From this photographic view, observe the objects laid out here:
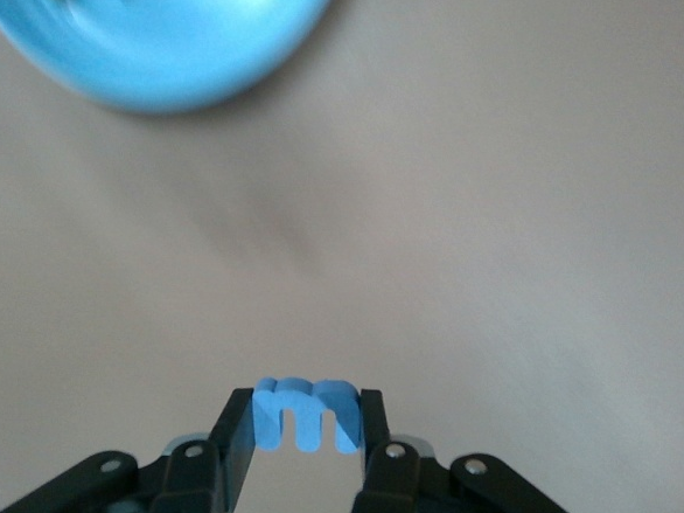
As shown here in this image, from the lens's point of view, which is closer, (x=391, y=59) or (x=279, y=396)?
(x=279, y=396)

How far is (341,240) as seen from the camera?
0.822 ft

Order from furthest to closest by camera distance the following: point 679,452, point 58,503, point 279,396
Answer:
point 679,452, point 279,396, point 58,503

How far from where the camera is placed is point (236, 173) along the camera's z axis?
0.248 meters

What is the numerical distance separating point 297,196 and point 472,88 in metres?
0.106

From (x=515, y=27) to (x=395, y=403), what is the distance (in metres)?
0.211

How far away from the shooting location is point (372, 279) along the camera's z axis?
0.254 metres

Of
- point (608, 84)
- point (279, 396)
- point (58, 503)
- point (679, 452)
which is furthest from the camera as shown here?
point (679, 452)

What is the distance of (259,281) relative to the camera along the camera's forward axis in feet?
0.853

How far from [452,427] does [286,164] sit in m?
0.180

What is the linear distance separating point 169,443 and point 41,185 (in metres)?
0.175

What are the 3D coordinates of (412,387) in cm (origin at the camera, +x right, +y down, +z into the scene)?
(4.1, 7.7, 26.5)

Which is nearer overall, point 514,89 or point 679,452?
point 514,89

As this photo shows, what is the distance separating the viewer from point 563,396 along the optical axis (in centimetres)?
25.7

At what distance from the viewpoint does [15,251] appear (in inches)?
10.70

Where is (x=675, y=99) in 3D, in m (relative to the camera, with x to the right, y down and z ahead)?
(0.162, -0.076, 0.221)

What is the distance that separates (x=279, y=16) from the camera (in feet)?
0.719

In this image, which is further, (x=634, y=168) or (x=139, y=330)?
(x=139, y=330)

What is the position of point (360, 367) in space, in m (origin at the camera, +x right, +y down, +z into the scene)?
(0.010, 0.065, 0.265)

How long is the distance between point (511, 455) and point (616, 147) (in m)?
0.181

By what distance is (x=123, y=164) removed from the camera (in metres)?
0.253

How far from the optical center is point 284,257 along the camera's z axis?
25.6 centimetres

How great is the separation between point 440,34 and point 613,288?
16.0 cm
